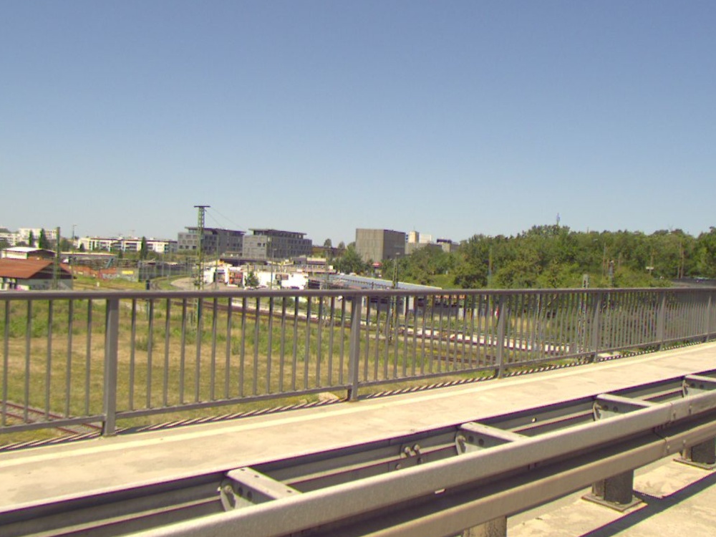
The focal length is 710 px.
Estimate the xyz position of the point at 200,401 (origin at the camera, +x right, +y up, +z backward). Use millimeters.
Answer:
(-9764, -7917, -43502)

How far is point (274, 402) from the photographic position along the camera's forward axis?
45304 mm

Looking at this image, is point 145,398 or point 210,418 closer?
point 210,418

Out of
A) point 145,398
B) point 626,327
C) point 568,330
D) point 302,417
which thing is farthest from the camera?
point 145,398

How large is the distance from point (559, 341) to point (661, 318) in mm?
3346

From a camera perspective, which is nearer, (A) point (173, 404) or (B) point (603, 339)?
(B) point (603, 339)

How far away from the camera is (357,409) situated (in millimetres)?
44010

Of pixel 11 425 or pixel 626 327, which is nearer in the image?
pixel 626 327

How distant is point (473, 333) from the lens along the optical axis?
7.76 meters

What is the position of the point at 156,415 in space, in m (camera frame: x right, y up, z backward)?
(-11.50, -8.06, -39.81)

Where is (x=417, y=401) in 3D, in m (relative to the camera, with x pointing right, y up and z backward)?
(3.96, -8.59, -47.85)

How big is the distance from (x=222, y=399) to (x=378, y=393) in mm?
11147

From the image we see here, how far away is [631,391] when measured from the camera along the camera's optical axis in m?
7.73

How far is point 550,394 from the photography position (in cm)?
727

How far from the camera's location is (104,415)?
1572 inches

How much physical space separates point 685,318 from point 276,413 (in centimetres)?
3189

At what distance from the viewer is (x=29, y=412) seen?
134 feet

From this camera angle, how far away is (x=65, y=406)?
41.7 m

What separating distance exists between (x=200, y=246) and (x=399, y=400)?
35735mm

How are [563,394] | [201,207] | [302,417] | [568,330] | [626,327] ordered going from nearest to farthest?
[563,394]
[568,330]
[626,327]
[302,417]
[201,207]

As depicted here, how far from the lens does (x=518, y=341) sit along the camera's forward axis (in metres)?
8.52

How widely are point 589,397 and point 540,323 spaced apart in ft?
4.80

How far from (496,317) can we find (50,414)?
38.9 m
